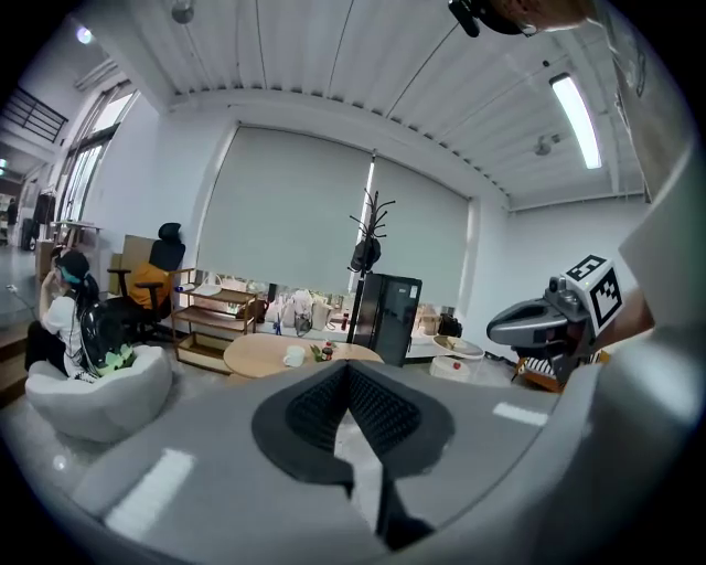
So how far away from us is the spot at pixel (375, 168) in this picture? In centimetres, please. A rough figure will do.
190
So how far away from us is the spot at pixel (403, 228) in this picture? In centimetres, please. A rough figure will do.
204
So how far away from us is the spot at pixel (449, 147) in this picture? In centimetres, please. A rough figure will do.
176
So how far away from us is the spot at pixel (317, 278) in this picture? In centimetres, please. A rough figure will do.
184
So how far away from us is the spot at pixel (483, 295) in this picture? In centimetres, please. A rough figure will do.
227
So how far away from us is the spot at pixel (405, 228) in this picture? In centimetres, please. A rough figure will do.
205
